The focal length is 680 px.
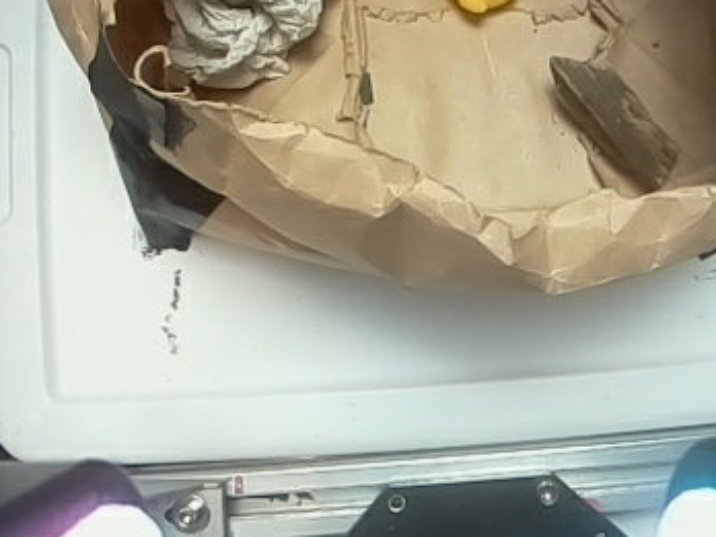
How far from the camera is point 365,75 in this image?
293 mm

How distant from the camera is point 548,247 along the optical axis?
202 mm

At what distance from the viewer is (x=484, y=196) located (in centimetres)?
28.4

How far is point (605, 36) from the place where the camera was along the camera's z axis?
0.922 feet

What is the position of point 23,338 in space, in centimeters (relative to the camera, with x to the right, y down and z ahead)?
(-15.2, 3.2, 31.0)

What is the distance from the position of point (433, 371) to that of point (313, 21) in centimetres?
15.8

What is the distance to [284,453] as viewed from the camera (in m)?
0.299

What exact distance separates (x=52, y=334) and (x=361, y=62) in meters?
0.183

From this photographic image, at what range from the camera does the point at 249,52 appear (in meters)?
0.283

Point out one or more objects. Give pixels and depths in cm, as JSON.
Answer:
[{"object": "wood chip", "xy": [616, 124], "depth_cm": 26.8}, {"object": "white lid", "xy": [445, 336], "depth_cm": 29.8}]

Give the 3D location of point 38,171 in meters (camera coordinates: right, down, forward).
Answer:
(-0.148, -0.045, 0.315)

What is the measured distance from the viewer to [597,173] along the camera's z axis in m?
0.280

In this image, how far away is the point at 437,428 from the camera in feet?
0.968

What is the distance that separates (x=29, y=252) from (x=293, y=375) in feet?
0.439

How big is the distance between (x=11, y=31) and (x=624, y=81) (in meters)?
0.283
